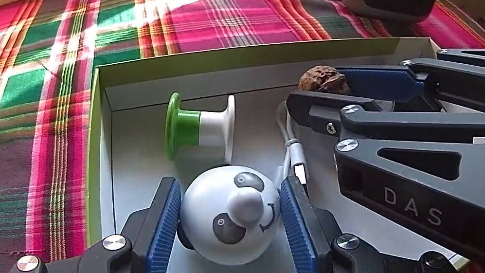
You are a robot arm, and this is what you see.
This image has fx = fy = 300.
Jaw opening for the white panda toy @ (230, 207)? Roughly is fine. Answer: 4 cm.
